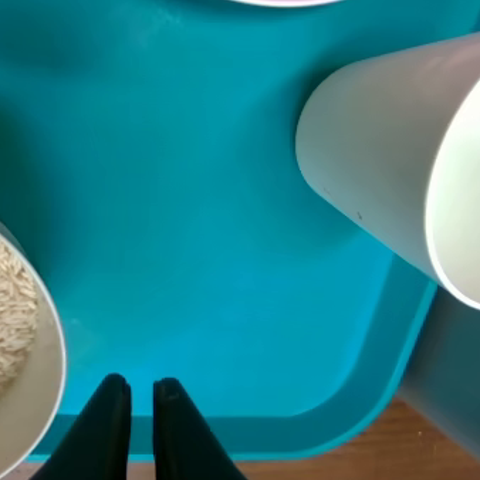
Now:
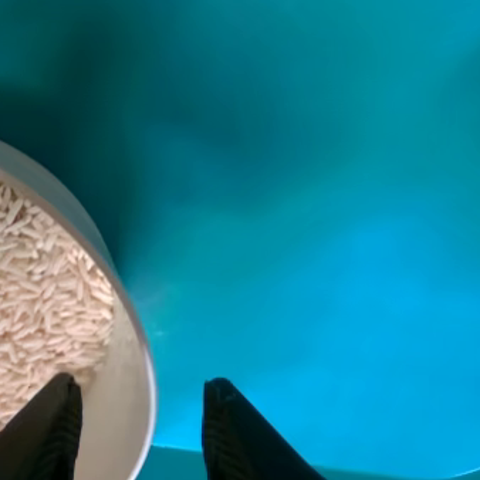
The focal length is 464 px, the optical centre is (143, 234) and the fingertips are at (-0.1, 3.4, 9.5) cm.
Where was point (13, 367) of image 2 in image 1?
out of view
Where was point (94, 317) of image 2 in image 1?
[23, 308]
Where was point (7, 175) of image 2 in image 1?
out of view
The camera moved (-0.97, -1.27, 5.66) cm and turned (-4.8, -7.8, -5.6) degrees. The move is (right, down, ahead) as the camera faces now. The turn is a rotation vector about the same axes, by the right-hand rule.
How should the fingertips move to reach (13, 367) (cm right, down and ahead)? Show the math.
In image 1: out of view, so can't triangulate
Depth ≈ 12.7 cm
Right of the camera = (x - centre x) · depth / focal length = (13 - 143) · 12.7 / 464 = -3.6 cm
Down from the camera = (y - centre y) · depth / focal length = (367 - 234) · 12.7 / 464 = 3.6 cm
From the fingertips = (right, down, depth) - fingertips = (-3.6, 3.6, 12.7) - (-0.1, 3.4, 9.5) = (-3.5, 0.2, 3.2) cm
Is that point where the fingertips would close? no
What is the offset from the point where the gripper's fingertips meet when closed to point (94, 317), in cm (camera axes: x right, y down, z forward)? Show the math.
In image 1: (23, 308)
Lens distortion: small
With the camera's turn undone = (23, 308) rotated by (4.8, 7.8, 5.6) degrees = (85, 259)
Parallax in y = 259 - 317 = -58 px
Pixels from centre = 259 - 234 = 25 px
Depth = (focal length · move down - pixels from centre · move ahead) / parallax = (464 · (-1.27) - 25 · 5.66) / (-58) = (-589.28 - 141.5) / (-58) = -730.78 / (-58) = 12.6 cm
Right of the camera = (x - centre x) · depth / focal length = (94 - 143) · 12.6 / 464 = -1.3 cm
Down from the camera = (y - centre y) · depth / focal length = (317 - 234) · 12.6 / 464 = 2.3 cm
From the fingertips = (right, down, depth) - fingertips = (-1.3, 2.3, 12.6) - (-0.1, 3.4, 9.5) = (-1.2, -1.1, 3.1) cm
Is that point where the fingertips would close? no
